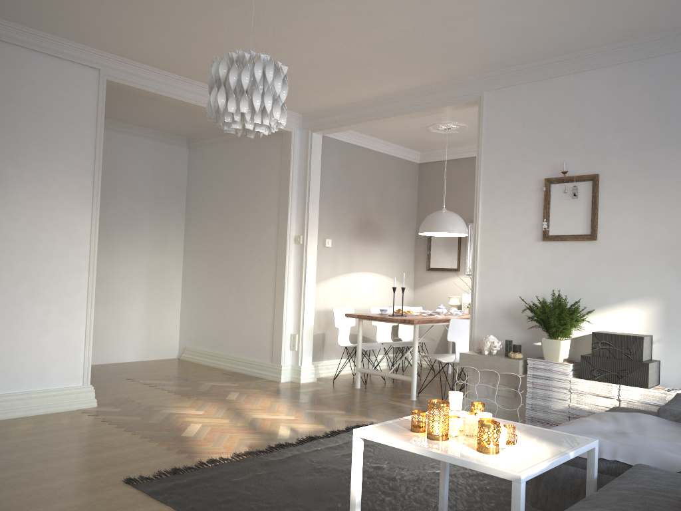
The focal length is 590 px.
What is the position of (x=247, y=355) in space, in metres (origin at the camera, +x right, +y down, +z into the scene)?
(-1.03, 1.01, 6.53)

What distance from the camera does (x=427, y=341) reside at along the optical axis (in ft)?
23.1

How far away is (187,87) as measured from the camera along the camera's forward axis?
5206 mm

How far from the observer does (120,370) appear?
6.40 m

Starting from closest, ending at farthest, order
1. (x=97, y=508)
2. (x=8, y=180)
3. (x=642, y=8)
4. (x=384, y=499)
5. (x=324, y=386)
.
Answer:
(x=97, y=508) → (x=384, y=499) → (x=642, y=8) → (x=8, y=180) → (x=324, y=386)

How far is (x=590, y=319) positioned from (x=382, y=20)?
2.49 meters

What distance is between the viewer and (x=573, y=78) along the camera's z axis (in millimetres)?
4311

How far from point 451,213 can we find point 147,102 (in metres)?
3.33

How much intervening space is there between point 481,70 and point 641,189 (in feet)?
5.02

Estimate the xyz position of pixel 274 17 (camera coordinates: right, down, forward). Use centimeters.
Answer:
(-43, -162, 386)

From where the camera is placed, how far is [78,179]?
4577 mm

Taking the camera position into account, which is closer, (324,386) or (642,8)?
(642,8)

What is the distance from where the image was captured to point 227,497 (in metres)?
2.89

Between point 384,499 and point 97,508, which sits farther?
point 384,499

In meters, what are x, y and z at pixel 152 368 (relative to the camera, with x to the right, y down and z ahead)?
(-2.10, 1.16, 6.58)

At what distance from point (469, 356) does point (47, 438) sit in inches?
116

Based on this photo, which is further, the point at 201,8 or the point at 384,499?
the point at 201,8

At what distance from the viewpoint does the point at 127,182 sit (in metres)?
6.95

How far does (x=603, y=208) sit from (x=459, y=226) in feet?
6.99

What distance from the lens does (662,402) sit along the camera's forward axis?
11.7 feet

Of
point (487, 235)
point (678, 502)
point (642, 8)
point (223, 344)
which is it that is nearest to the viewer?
point (678, 502)

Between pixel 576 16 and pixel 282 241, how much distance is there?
11.6 feet

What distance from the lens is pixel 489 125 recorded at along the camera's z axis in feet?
15.6
